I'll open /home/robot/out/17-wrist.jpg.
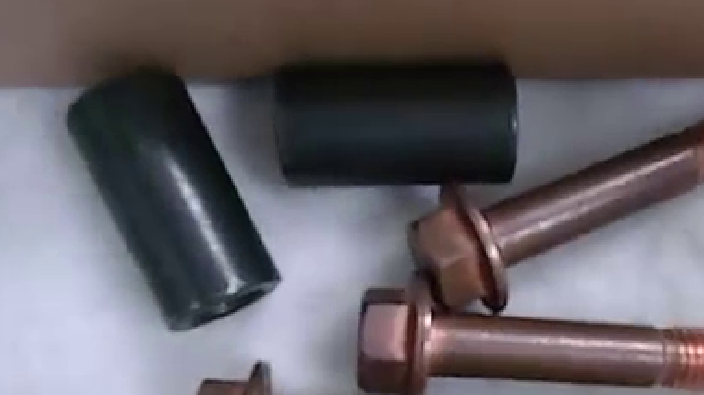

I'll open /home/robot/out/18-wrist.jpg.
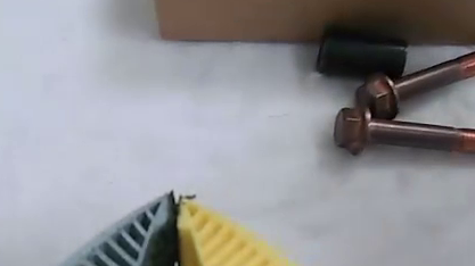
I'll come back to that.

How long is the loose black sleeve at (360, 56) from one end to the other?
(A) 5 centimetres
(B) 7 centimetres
(A) 5 centimetres
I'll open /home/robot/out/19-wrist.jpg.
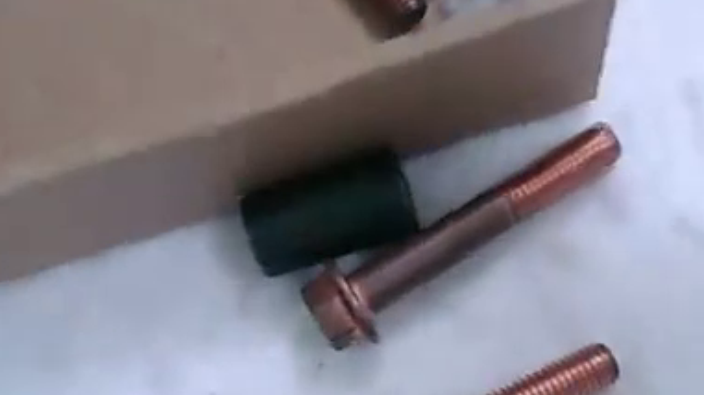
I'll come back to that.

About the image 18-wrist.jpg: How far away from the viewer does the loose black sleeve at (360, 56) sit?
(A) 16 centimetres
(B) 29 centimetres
(B) 29 centimetres
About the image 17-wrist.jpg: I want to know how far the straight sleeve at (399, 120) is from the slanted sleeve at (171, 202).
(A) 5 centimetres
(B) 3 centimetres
(A) 5 centimetres
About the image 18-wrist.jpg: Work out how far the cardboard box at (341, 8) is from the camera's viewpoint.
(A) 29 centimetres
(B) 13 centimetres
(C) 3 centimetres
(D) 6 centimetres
(A) 29 centimetres
